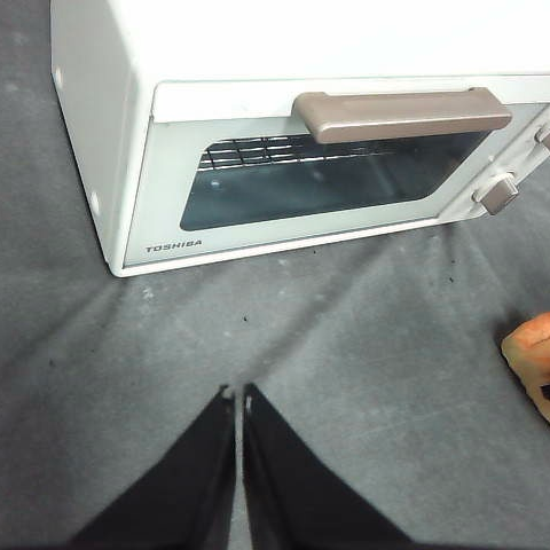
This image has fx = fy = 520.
Q: Can the hand, opened 4 centimeters, get around the beige handle?
A: yes
